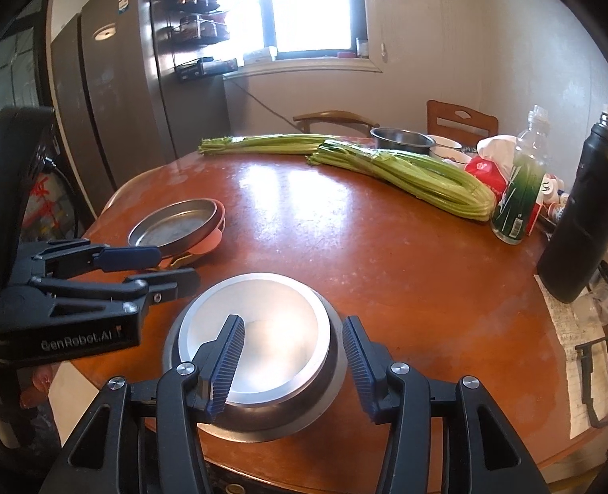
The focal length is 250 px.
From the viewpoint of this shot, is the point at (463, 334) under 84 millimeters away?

No.

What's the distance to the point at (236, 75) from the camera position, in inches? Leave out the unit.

46.6

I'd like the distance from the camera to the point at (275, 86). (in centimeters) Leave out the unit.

121.8

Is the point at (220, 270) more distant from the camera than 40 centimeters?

No.

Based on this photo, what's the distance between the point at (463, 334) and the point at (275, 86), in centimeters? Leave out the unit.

148.5

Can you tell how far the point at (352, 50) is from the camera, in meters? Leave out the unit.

1.058

